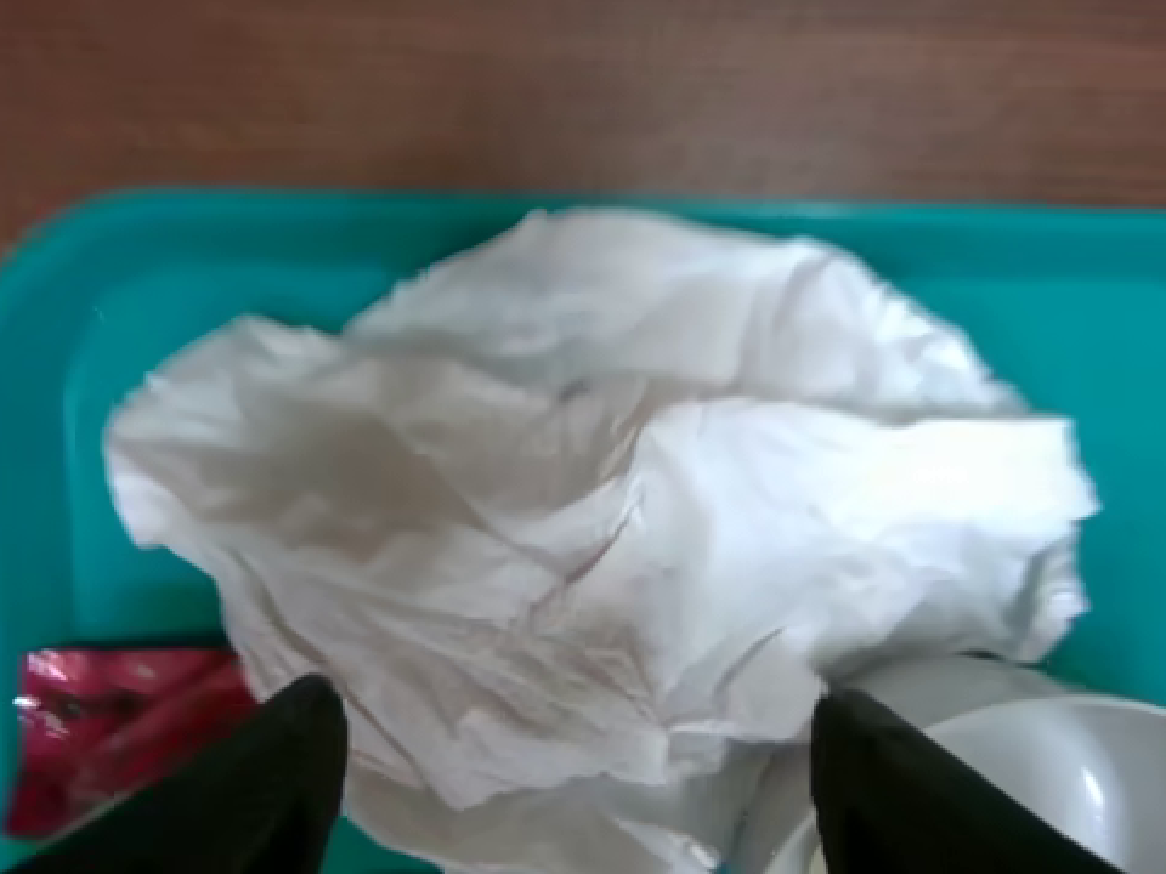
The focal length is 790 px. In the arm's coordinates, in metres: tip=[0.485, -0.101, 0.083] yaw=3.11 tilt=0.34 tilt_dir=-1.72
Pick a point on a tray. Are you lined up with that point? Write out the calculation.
Tray: pixel (1159, 319)
Where the gripper would land: (566, 577)
Error right in the image ≈ 0.131 m
Error up in the image ≈ 0.052 m
Image right, in the arm's axes = (cos(yaw), sin(yaw)) = (cos(3.11), sin(3.11)) = (-1.000, 0.032)
Image up, in the arm's axes = (-sin(yaw), cos(yaw)) = (-0.032, -1.000)
Move = error right × image right + error up × image up = 0.131 × (-1.000, 0.032) + 0.052 × (-0.032, -1.000) = (-0.133, -0.048) m
New position = tip + move = (0.485, -0.101) + (-0.133, -0.048) = (0.352, -0.149) m
Length of the move = √((-0.133)² + (-0.048)²) = 0.141 m
Lined up (within 0.02 m)? 0.141 ≥ 0.02, so no
